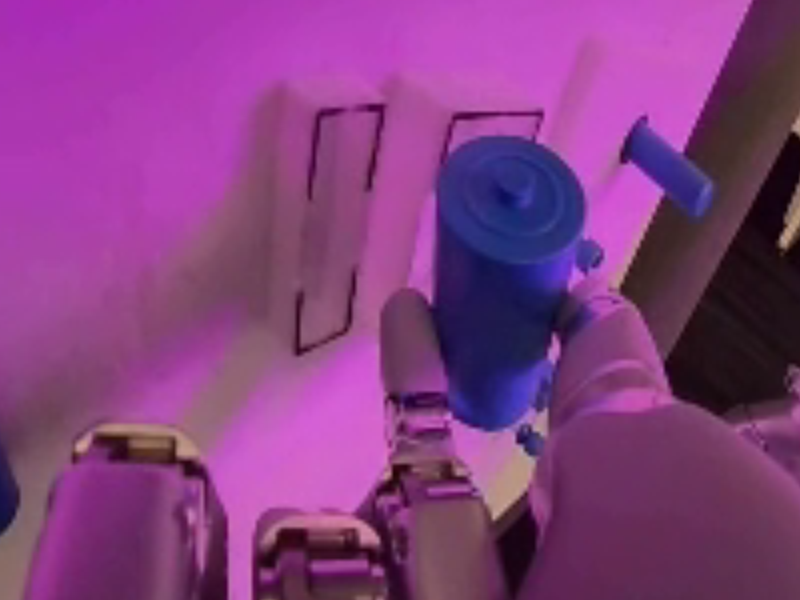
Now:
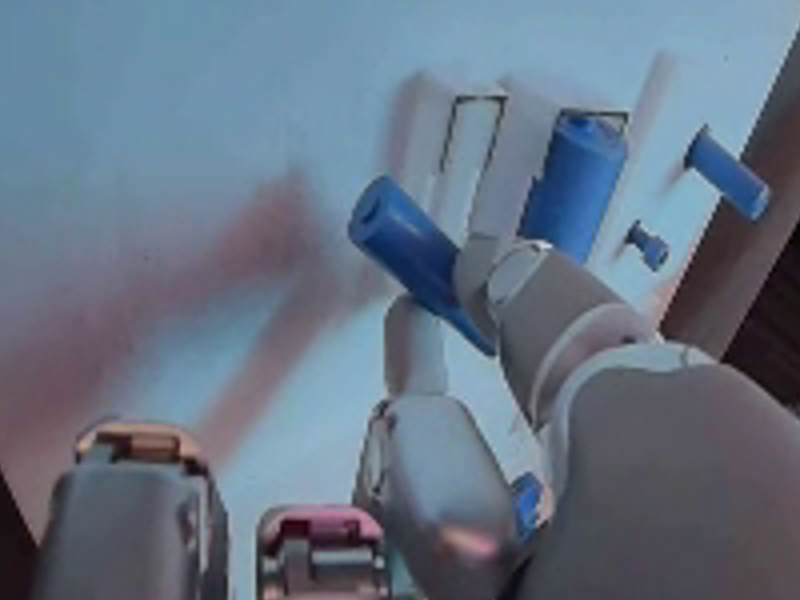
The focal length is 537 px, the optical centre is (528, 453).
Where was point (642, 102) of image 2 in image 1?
[565, 95]
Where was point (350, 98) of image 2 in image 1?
[195, 125]
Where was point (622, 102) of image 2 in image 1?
[537, 98]
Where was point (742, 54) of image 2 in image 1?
[685, 36]
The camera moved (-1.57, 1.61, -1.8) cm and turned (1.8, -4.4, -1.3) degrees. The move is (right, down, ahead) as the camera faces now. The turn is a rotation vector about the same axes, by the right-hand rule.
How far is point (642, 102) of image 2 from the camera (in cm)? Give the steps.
Same point in image 1: (565, 95)
Lens distortion: too large to triangulate
Depth ~ 19.9 cm
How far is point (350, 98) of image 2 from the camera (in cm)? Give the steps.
Same point in image 1: (195, 125)
Lens distortion: too large to triangulate
Depth ~ 11.0 cm
